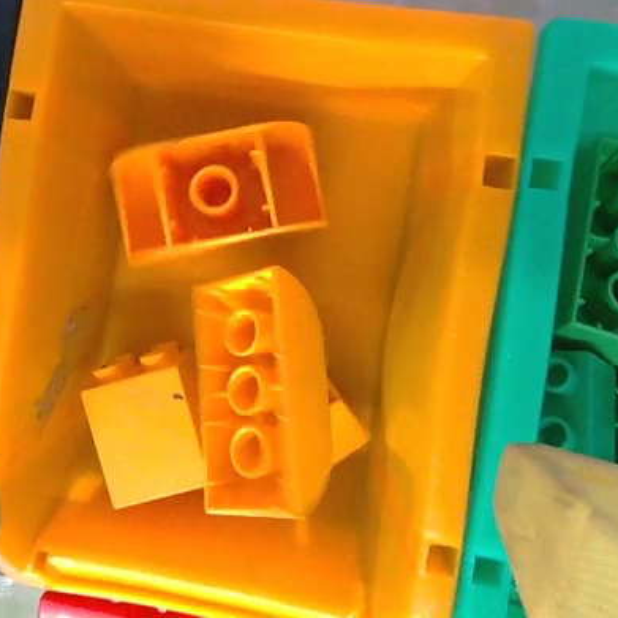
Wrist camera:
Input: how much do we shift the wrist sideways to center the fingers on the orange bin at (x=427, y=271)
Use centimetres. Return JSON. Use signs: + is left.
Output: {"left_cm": -5.0}
